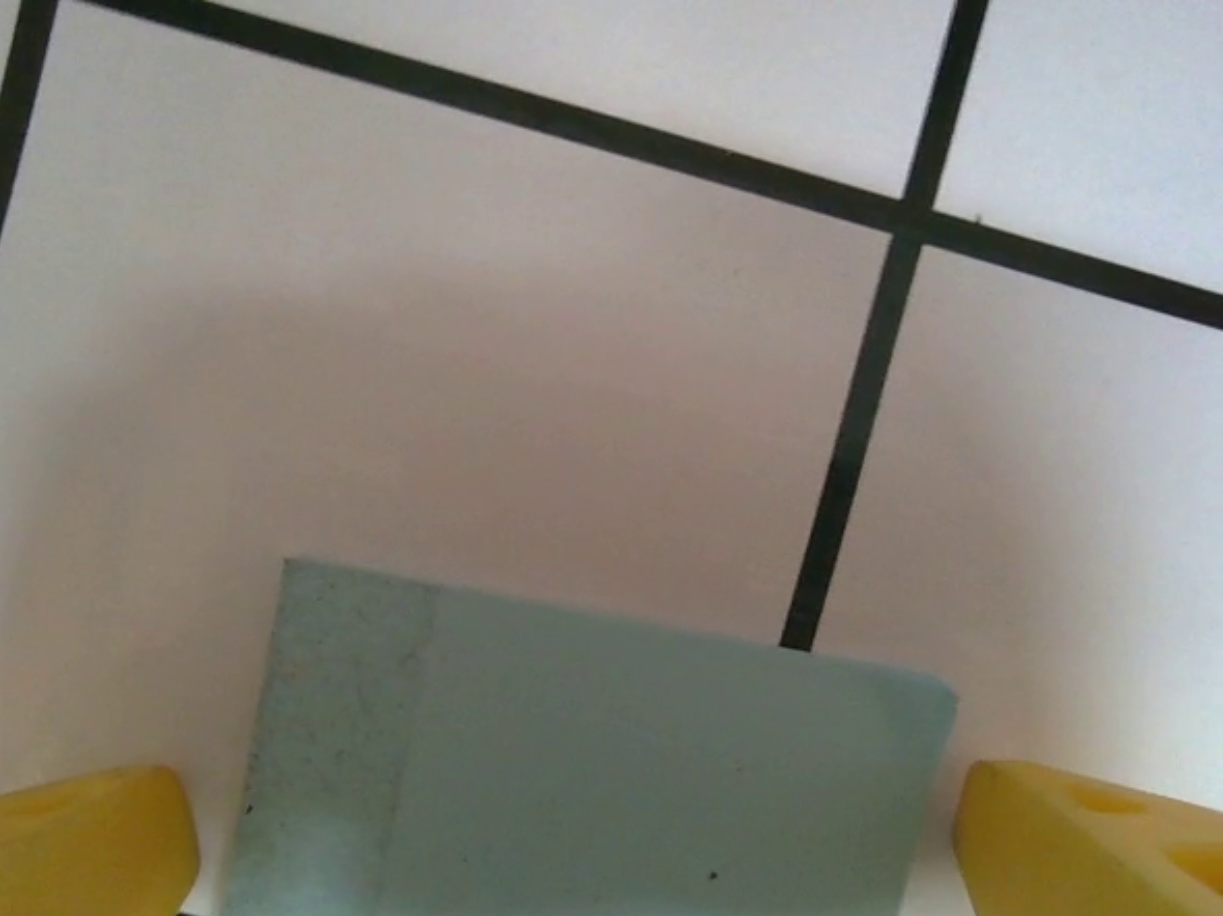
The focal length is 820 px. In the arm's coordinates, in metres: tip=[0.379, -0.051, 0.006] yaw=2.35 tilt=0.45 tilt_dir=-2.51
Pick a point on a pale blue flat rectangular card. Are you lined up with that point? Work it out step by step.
Pale blue flat rectangular card: at (581, 788)
Spot straight below the gripper: (568, 800)
Error right in the picture ≈ 0.001 m
Error up in the picture ≈ 0.001 m
Picture right, in the arm's axes = (cos(yaw), sin(yaw)) = (cos(2.35), sin(2.35)) = (-0.703, 0.711)
Picture up, in the arm's axes = (-sin(yaw), cos(yaw)) = (-0.711, -0.703)
Move = error right · picture right + error up · picture up = 0.001 · (-0.703, 0.711) + 0.001 · (-0.711, -0.703) = (-0.001, 0.000) m
Target = tip + move = (0.379, -0.051) + (-0.001, 0.000) = (0.378, -0.051) m
Distance to move = √((-0.001)² + 0.000²) = 0.001 m
Lined up (within 0.02 m)? 0.001 < 0.02, so yes
